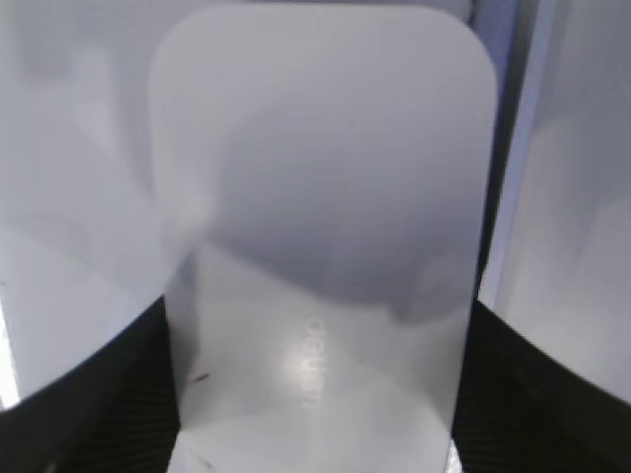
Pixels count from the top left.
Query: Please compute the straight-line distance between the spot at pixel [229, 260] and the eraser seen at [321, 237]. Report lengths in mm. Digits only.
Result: 19
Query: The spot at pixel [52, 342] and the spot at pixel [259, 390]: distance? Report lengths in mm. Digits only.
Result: 64
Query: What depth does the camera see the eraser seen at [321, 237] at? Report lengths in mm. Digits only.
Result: 93
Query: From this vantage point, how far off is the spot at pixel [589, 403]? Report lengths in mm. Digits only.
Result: 72
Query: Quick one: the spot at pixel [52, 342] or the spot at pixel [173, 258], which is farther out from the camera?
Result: spot at pixel [52, 342]
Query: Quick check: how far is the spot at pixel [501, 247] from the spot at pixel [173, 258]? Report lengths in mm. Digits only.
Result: 95
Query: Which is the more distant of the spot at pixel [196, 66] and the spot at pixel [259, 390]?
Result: spot at pixel [259, 390]
